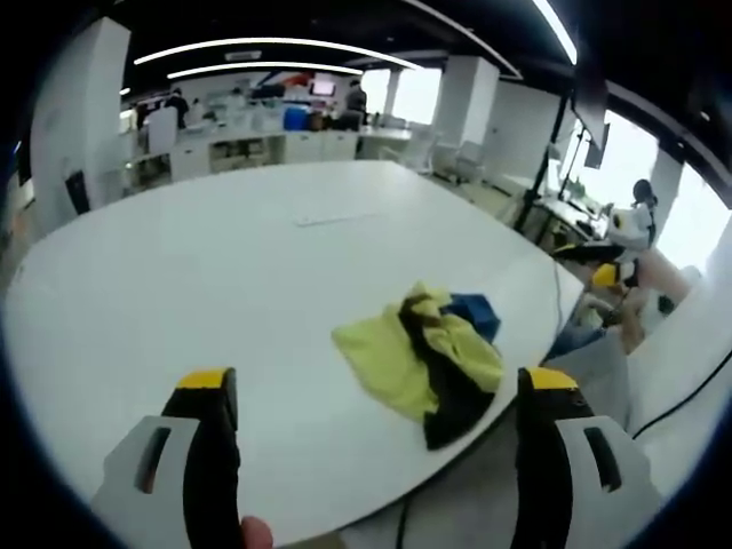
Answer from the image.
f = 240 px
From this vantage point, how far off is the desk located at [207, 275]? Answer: 1.3 feet
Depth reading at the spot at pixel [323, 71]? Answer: 19.3 feet
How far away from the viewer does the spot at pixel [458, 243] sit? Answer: 2.1 feet
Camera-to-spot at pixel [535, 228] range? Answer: 5.4 feet
